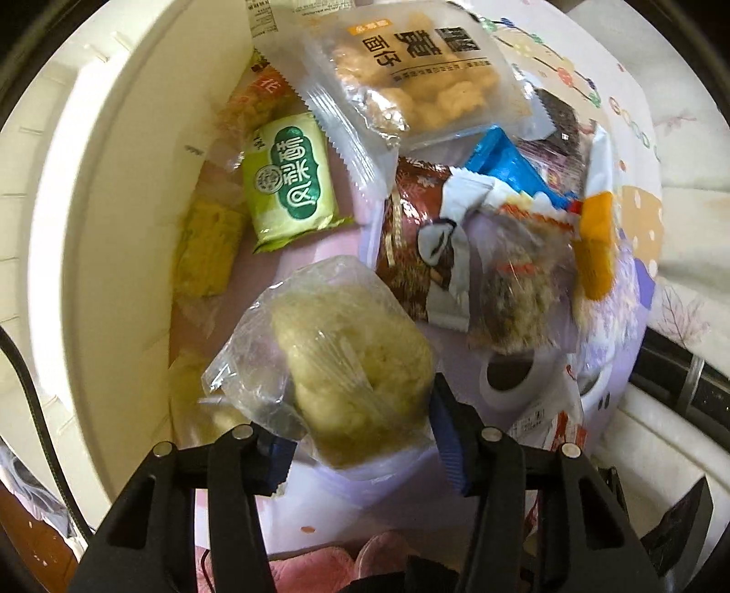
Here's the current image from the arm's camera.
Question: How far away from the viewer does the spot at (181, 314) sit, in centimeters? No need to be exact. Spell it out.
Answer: thirteen centimetres

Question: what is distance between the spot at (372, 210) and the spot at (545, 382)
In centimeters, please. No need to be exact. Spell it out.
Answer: sixteen centimetres

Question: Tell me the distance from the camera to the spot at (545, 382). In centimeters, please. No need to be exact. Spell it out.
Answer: sixteen centimetres

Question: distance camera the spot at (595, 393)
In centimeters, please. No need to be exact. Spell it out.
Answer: eighteen centimetres

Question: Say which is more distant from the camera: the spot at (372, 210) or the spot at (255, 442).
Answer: the spot at (372, 210)

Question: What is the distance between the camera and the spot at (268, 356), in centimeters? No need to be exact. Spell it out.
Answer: eight centimetres

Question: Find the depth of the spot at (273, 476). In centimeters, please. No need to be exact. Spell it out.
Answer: seven centimetres

